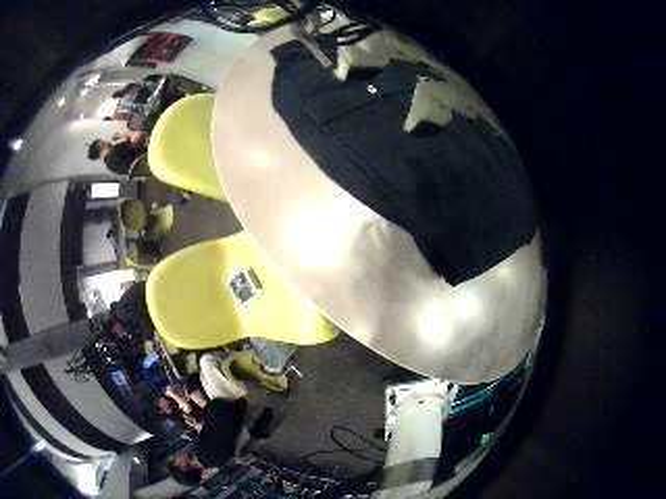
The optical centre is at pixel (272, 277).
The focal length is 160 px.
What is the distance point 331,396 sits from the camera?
1.069 meters

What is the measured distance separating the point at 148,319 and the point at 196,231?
1.152 meters

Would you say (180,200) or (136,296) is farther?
(180,200)

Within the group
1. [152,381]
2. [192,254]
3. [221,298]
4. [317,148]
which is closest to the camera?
[317,148]

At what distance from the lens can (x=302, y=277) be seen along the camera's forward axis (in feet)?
0.611

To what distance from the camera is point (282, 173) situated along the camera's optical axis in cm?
17.5

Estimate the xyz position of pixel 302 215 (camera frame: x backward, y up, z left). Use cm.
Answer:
(-17.1, 7.2, -3.7)

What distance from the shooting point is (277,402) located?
50.27 inches

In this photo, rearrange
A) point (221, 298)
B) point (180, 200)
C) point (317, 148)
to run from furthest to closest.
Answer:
point (180, 200), point (221, 298), point (317, 148)

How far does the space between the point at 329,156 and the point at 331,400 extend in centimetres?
159.8

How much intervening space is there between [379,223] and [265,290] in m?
0.553

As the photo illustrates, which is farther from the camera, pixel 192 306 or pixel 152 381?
pixel 152 381

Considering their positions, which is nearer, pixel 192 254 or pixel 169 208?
pixel 192 254

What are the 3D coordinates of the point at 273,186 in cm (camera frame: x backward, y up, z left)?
(-18.5, 11.8, -0.3)

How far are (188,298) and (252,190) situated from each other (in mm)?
584

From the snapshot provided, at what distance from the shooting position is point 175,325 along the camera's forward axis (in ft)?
1.874

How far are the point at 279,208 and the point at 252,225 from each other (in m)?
0.049

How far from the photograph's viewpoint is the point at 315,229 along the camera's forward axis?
0.166 metres

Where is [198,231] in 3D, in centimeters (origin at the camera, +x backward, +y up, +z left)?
(-174.6, 54.6, 87.4)

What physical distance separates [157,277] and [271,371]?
1.221 m

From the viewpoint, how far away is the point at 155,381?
40.18 inches

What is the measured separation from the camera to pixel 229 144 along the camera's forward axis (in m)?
0.215

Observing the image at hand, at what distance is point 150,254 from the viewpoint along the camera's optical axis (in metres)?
2.692
